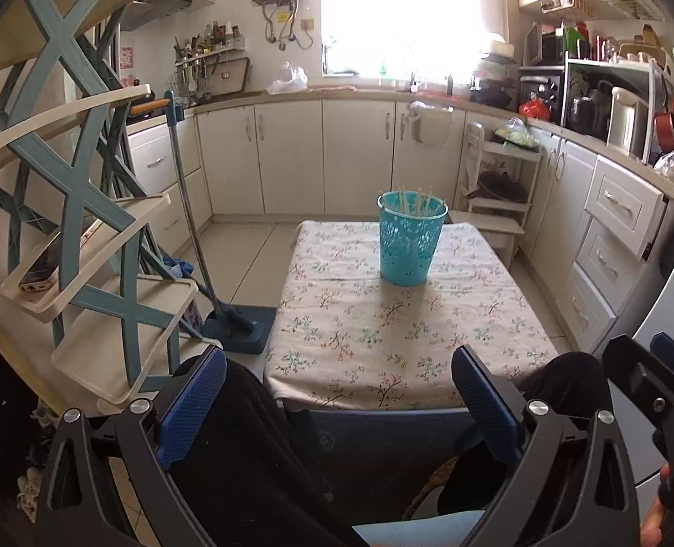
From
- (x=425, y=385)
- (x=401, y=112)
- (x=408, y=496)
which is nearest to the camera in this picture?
(x=425, y=385)

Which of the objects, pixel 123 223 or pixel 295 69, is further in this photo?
pixel 295 69

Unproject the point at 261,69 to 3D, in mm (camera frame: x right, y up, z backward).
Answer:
(-532, 1435, -1540)

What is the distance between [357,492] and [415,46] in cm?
232.2

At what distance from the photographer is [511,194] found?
1207 millimetres

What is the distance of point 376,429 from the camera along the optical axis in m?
0.71

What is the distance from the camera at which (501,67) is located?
111.1 centimetres

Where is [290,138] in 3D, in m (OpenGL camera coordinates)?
(-0.248, 0.723, -1.370)

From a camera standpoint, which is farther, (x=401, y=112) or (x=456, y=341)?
(x=401, y=112)

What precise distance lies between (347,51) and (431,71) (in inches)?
23.52

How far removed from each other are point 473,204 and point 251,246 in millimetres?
1191

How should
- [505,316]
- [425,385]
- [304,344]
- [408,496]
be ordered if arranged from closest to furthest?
[425,385] < [304,344] < [505,316] < [408,496]

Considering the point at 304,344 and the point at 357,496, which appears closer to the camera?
the point at 304,344

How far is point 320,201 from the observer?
5.222 ft

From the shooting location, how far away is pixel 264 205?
1.64 m

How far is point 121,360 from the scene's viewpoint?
0.30 meters

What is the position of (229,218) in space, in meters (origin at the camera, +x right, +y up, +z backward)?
(-0.700, 0.356, -1.717)

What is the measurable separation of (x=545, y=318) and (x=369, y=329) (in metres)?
1.02

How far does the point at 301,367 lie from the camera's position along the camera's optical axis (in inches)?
15.55

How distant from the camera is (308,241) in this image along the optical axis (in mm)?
697

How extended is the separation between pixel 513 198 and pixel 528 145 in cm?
29.7

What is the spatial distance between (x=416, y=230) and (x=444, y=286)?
159mm

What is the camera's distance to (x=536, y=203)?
113.0 cm
